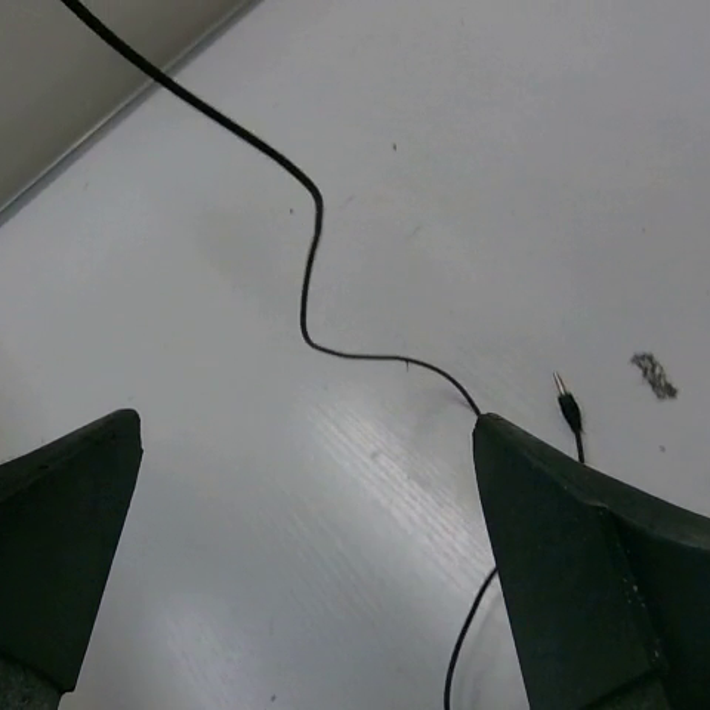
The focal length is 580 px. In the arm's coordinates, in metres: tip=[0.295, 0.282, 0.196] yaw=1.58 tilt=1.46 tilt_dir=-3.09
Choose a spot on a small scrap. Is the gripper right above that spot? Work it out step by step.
Small scrap: at (654, 373)
Going straight down, the gripper lands at: (435, 574)
Error right in the picture ≈ 0.123 m
Error up in the picture ≈ 0.090 m
Picture right, in the arm's axes = (cos(yaw), sin(yaw)) = (cos(1.58), sin(1.58)) = (-0.009, 1.000)
Picture up, in the arm's axes = (-sin(yaw), cos(yaw)) = (-1.000, -0.009)
Move = error right · picture right + error up · picture up = 0.123 · (-0.009, 1.000) + 0.090 · (-1.000, -0.009) = (-0.091, 0.122) m
New position = tip + move = (0.295, 0.282) + (-0.091, 0.122) = (0.204, 0.404) m
Length of the move = √((-0.091)² + 0.122²) = 0.152 m
Lined up (within 0.02 m)? 0.152 ≥ 0.02, so no
